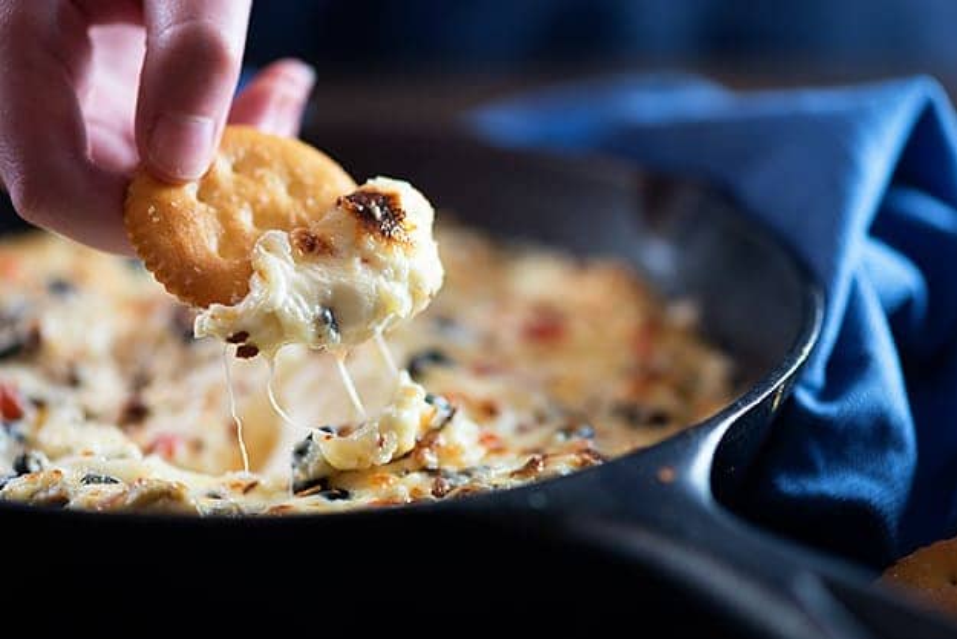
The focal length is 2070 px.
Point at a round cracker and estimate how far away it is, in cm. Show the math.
Position in the image: (228, 212)
Edges: (143, 258), (326, 157)
Size in pixels = sqrt((326 - 143)**2 + (258 - 157)**2) = 209 px
Real size ~ 4.3 cm
Distance = focal length * real size / size in pixels = 2070 * 4.3 / 209 = 42.6 cm
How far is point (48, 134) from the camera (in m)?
0.421
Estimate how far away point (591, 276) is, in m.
0.629
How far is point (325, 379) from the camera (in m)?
0.516
